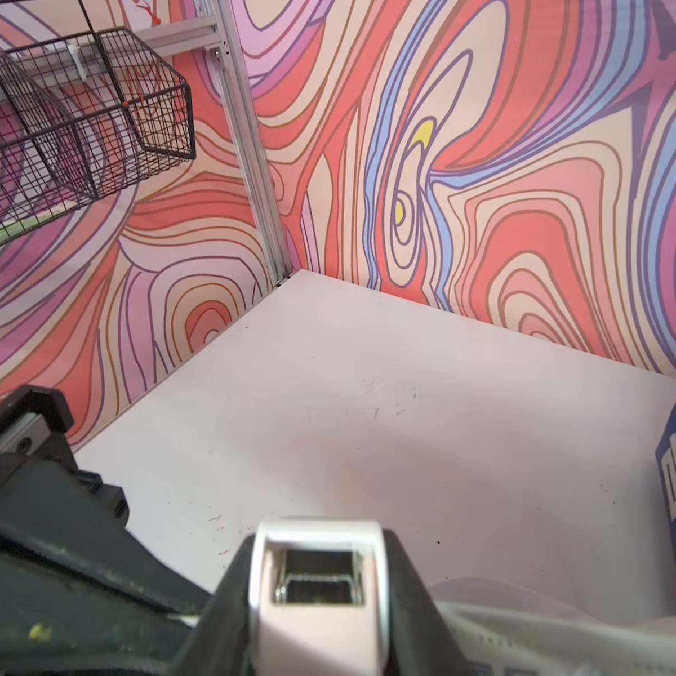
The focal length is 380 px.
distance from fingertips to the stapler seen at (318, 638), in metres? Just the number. 0.02
